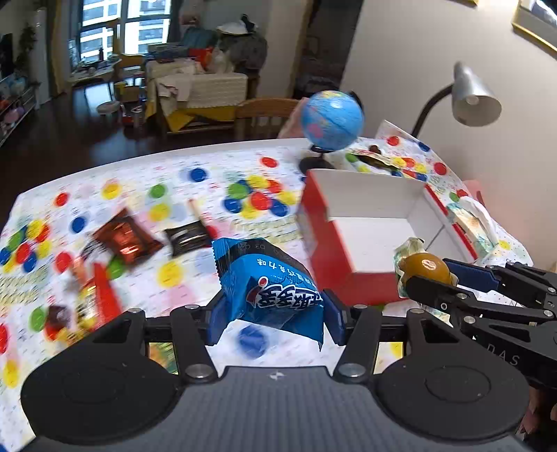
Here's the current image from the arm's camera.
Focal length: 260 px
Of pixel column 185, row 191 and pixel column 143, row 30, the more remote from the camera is pixel column 143, row 30.
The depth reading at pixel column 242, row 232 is 17.8 inches.
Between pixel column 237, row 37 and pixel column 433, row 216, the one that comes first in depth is pixel column 433, row 216.
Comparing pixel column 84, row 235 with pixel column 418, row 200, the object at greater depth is pixel column 418, row 200.
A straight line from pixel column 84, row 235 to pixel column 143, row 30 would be 186.1 inches long.
